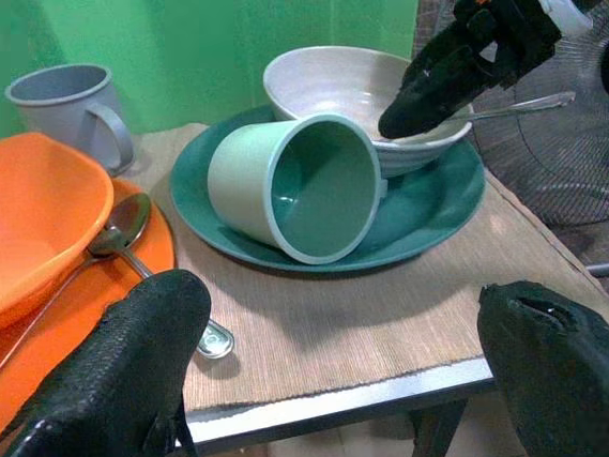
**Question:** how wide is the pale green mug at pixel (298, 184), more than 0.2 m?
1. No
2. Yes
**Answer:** 1

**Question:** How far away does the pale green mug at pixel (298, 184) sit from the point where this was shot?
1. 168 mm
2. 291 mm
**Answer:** 2

